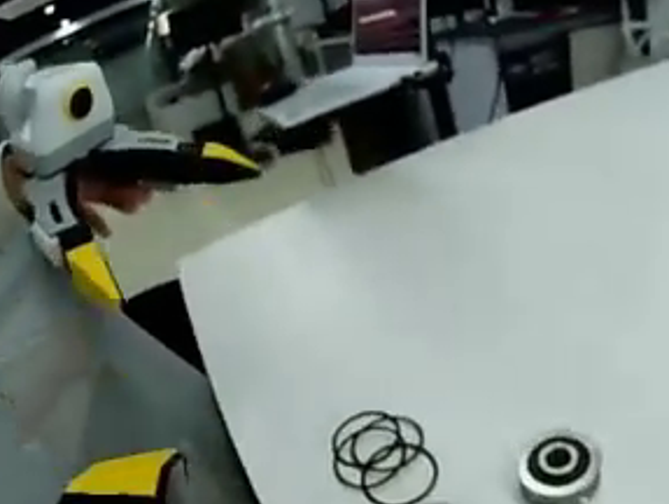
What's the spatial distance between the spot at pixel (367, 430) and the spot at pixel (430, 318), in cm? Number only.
11.1
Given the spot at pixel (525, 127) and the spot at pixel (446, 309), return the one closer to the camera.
spot at pixel (446, 309)
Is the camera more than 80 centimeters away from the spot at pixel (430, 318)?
nope
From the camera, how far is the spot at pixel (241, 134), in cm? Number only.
408.9
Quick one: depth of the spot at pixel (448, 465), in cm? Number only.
24.7
